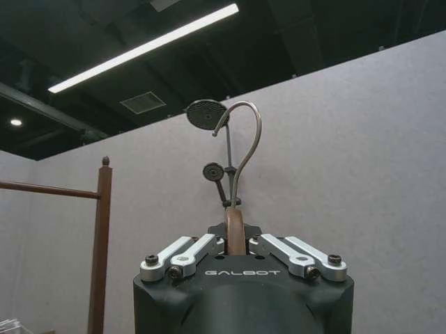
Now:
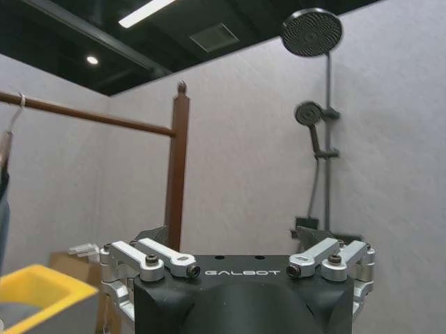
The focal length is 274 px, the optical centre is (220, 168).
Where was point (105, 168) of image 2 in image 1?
[29, 232]
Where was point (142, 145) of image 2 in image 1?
[71, 206]
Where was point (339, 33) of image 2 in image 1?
[227, 114]
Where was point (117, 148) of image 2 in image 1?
[44, 211]
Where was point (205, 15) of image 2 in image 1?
[133, 84]
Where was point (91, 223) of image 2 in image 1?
[9, 296]
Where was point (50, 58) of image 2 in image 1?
out of view
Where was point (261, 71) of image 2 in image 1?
[179, 137]
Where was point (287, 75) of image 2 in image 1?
[199, 141]
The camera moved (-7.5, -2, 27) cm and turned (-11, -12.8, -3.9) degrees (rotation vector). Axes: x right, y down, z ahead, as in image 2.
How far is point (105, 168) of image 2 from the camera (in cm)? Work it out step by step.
In image 1: (29, 232)
Lens distortion: small
Without the rotation = (29, 232) rotated by (11, 12.8, 3.9) degrees = (110, 165)
Parallax in x = 110 - 105 = 5 px, too small to triangulate
Depth by eye: about 241.7 cm
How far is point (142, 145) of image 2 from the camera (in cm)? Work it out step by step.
In image 1: (71, 206)
Lens distortion: small
Without the rotation = (71, 206) rotated by (11, 12.8, 3.9) degrees = (143, 145)
Parallax in x = 143 - 142 = 1 px, too small to triangulate
Depth by eye: about 214.4 cm
